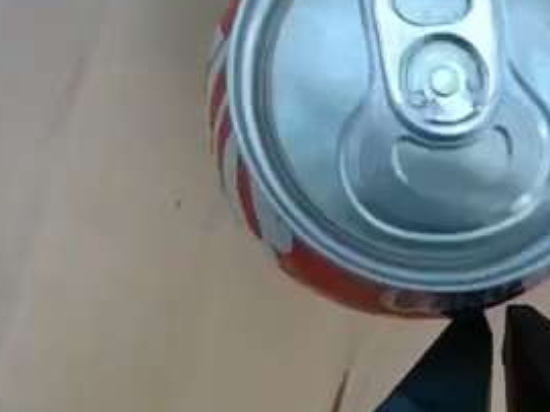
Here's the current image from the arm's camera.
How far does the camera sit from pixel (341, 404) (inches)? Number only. 8.4
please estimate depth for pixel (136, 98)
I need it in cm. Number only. 22.3
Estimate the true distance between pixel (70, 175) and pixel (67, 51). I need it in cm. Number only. 3.9
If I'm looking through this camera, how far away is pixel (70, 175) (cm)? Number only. 21.7
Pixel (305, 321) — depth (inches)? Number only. 8.6
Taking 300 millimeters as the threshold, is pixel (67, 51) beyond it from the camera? Nope.
